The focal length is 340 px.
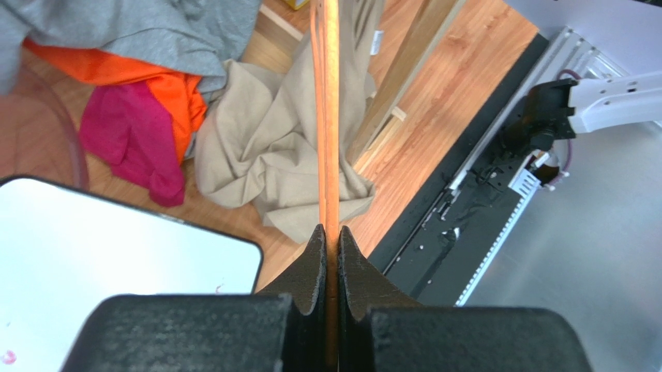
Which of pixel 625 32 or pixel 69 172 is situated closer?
pixel 69 172

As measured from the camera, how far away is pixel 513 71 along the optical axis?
0.666 meters

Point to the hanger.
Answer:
(330, 117)

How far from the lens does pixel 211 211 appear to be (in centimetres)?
51.9

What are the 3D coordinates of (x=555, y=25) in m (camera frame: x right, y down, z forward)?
(0.468, -0.350, 0.706)

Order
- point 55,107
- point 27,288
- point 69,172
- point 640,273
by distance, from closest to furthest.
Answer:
point 27,288 < point 55,107 < point 69,172 < point 640,273

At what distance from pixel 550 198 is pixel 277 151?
0.493 metres

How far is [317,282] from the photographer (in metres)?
0.085

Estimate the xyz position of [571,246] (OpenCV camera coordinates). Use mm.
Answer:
(419, 102, 589)

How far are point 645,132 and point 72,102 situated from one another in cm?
104.3

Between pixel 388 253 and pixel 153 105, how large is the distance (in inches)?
15.96

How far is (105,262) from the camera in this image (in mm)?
359

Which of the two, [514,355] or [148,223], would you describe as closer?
[514,355]

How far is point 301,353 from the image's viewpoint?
5.0cm

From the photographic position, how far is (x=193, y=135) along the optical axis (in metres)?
0.477

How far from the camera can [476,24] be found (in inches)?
26.49

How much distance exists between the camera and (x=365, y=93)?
534mm

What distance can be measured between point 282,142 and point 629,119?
1.513 ft
